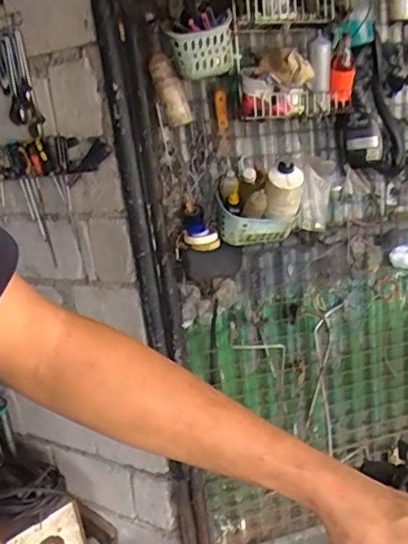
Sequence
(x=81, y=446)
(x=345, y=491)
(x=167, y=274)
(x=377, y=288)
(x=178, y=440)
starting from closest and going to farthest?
(x=345, y=491), (x=178, y=440), (x=167, y=274), (x=377, y=288), (x=81, y=446)

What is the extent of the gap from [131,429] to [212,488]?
55.53 inches

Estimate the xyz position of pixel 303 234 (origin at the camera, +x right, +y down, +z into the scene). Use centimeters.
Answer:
(29.1, -10.8, 161.6)

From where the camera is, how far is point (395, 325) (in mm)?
1773

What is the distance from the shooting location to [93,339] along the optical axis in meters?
0.436

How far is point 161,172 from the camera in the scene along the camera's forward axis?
1484mm

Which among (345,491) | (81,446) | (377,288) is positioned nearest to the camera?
(345,491)

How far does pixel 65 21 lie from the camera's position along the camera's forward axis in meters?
1.476

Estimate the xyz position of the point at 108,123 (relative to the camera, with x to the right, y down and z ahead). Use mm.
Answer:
(-241, -379, 1481)

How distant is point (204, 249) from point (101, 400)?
1086mm

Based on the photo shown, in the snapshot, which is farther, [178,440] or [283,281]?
[283,281]

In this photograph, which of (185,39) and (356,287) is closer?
(185,39)

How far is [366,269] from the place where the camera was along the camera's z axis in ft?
5.555

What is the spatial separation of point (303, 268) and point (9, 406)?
1183mm

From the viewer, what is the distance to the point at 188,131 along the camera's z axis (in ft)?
4.861

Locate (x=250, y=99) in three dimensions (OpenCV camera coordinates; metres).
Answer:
(0.115, -0.412, 1.357)

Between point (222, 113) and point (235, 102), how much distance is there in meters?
0.066

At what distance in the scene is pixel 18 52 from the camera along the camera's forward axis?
1.579 m

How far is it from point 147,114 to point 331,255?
2.169 feet

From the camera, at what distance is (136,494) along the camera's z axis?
1.830m

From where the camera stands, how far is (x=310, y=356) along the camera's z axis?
1706 millimetres

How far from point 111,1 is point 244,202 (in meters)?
0.567

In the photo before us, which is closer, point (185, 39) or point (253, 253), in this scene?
point (185, 39)
